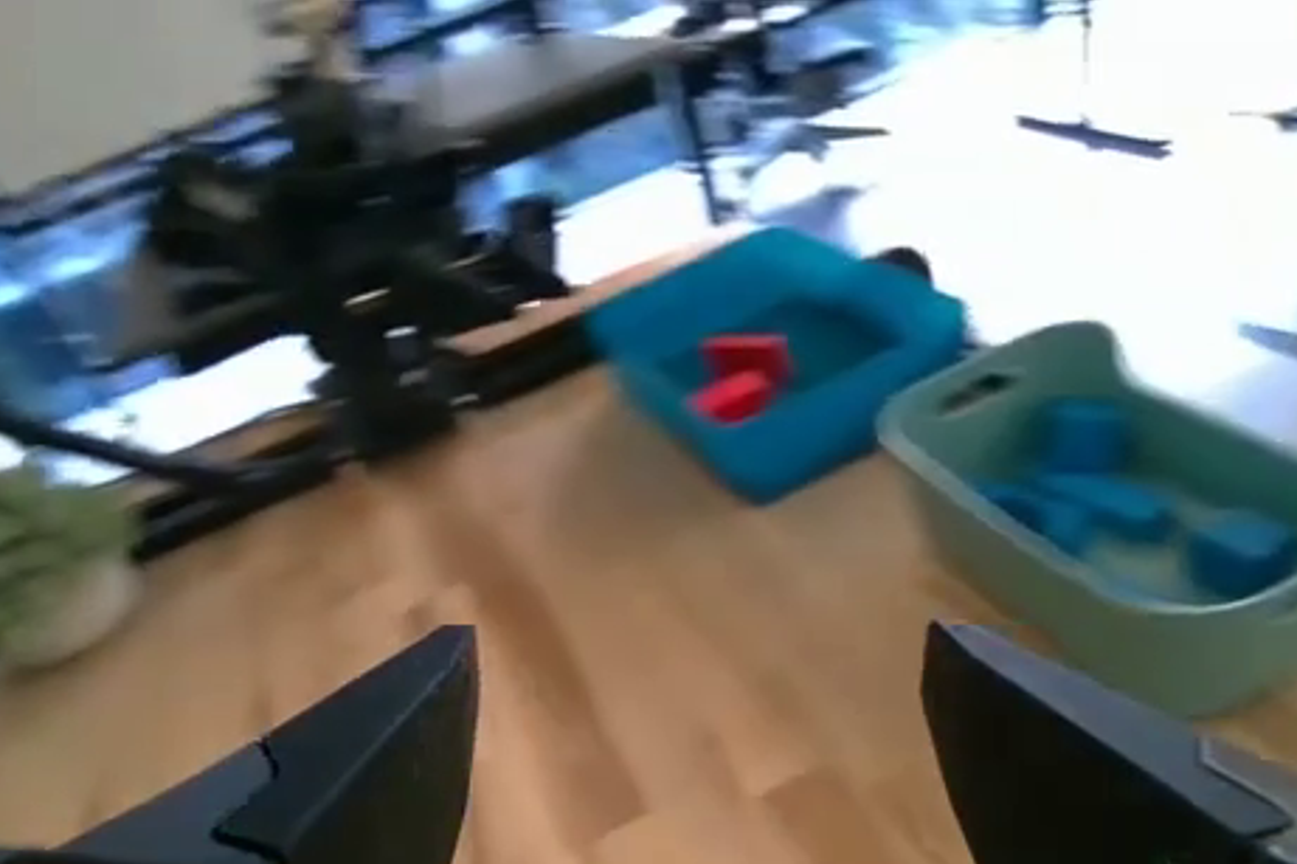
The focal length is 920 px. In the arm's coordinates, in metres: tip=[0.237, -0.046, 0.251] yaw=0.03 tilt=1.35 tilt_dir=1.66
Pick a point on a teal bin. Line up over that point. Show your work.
Teal bin: pixel (1191, 651)
Spot straight below the gripper: below the picture
Error right in the picture ~ 0.149 m
Error up in the picture ~ 0.169 m
Picture right, in the arm's axes = (cos(yaw), sin(yaw)) = (cos(0.03), sin(0.03)) = (1.000, 0.030)
Picture up, in the arm's axes = (-sin(yaw), cos(yaw)) = (-0.030, 1.000)
Move = error right * picture right + error up * picture up = 0.149 * (1.000, 0.030) + 0.169 * (-0.030, 1.000) = (0.144, 0.173) m
Goal = tip + move = (0.237, -0.046) + (0.144, 0.173) = (0.381, 0.127) m
Distance to move = sqrt(0.144**2 + 0.173**2) = 0.225 m
Lined up to begin with (within 0.02 m)? 0.225 >= 0.02, so no
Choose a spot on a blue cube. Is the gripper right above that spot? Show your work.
Blue cube: pixel (1242, 547)
Spot straight below the gripper: below the picture
Error right in the picture ~ 0.205 m
Error up in the picture ~ 0.239 m
Picture right, in the arm's axes = (cos(yaw), sin(yaw)) = (cos(0.03), sin(0.03)) = (1.000, 0.030)
Picture up, in the arm's axes = (-sin(yaw), cos(yaw)) = (-0.030, 1.000)
Move = error right * picture right + error up * picture up = 0.205 * (1.000, 0.030) + 0.239 * (-0.030, 1.000) = (0.198, 0.245) m
Goal = tip + move = (0.237, -0.046) + (0.198, 0.245) = (0.435, 0.199) m
Distance to move = sqrt(0.198**2 + 0.245**2) = 0.315 m
Lined up (within 0.02 m)? 0.315 >= 0.02, so no
